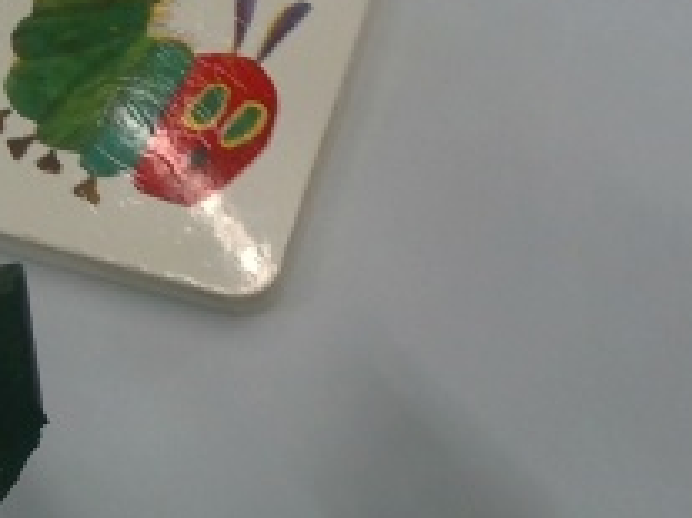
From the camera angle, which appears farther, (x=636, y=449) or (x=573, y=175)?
(x=573, y=175)

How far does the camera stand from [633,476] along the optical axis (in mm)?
151

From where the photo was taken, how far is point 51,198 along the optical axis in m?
0.16

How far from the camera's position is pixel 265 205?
0.16 metres

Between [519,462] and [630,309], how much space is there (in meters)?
0.04

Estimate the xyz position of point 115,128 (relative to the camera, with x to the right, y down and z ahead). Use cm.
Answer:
(-5.4, -3.1, 16.8)

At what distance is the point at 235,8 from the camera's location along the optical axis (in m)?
0.18

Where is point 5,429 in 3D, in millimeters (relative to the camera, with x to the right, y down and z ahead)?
(-37, 19, 78)

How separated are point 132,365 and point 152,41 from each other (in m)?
0.08

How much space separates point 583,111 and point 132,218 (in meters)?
0.12

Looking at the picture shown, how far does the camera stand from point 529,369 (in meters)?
0.16

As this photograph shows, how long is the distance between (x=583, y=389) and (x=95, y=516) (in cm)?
10.5

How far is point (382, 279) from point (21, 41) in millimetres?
107

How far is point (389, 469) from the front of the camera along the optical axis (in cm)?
15.0

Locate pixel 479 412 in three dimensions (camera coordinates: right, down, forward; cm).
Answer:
(2.8, 3.2, 15.6)

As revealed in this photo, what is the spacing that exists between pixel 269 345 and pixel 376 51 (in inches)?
3.42

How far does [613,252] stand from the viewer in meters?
0.17

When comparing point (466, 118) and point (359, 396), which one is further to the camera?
point (466, 118)

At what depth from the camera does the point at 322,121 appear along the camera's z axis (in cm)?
17.3

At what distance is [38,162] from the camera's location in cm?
16.4
